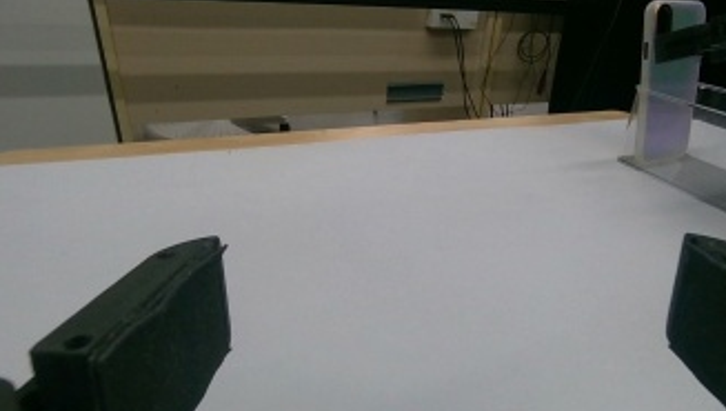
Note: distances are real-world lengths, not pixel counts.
<question>How far does the spot at pixel x=367, y=187 sit from the spot at pixel x=698, y=36?</question>
<answer>approx. 28.1 cm</answer>
<question>The spot at pixel x=14, y=85 or the spot at pixel x=300, y=298, which one's closer?</question>
<answer>the spot at pixel x=300, y=298</answer>
<question>Along the viewing direction, how far away is the spot at pixel x=698, y=36?</question>
<answer>approx. 35.7 cm</answer>
<question>I'd like to know which is nearer the camera: the spot at pixel x=438, y=343 or the spot at pixel x=123, y=152.</question>
<answer>the spot at pixel x=438, y=343</answer>
<question>Camera-to-spot at pixel x=367, y=187 range?</question>
<answer>approx. 38.2 cm</answer>
<question>Report the depth value at the spot at pixel x=298, y=336.</question>
<answer>approx. 22.6 cm</answer>
